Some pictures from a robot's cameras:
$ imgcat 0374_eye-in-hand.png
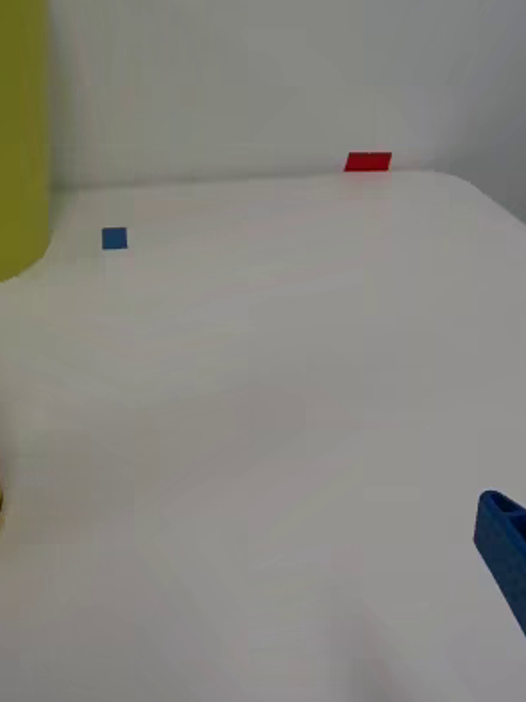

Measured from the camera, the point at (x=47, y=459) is 0.330 m away.
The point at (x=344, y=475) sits 0.334 m from the camera.
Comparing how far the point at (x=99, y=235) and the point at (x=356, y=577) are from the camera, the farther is the point at (x=99, y=235).
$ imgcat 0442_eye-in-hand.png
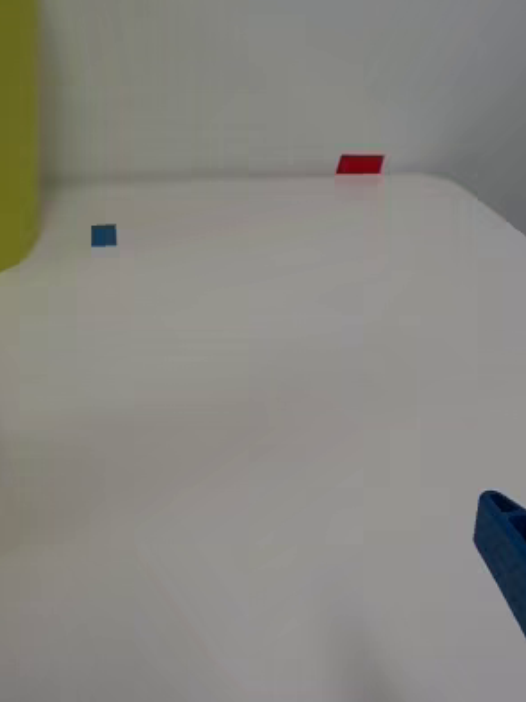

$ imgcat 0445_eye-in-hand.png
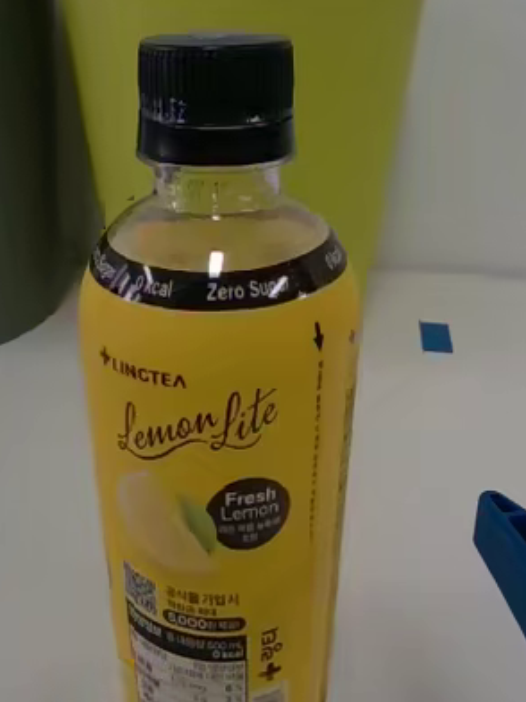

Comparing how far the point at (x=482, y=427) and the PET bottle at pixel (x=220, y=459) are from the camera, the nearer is the PET bottle at pixel (x=220, y=459).
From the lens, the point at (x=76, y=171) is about 0.472 m away.
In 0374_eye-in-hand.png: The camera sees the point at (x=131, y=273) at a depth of 0.486 m.
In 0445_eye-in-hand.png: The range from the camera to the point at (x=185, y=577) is 0.158 m.
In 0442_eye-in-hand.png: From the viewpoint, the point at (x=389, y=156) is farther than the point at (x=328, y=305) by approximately 0.193 m.
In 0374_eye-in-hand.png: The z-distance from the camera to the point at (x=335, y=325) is 0.443 m.
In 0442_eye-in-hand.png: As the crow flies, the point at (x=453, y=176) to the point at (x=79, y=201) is 0.353 m.
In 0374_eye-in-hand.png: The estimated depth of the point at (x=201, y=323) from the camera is 0.437 m.
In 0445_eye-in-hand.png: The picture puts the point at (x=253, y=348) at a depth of 0.130 m.
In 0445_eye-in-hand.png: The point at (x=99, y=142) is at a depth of 0.360 m.
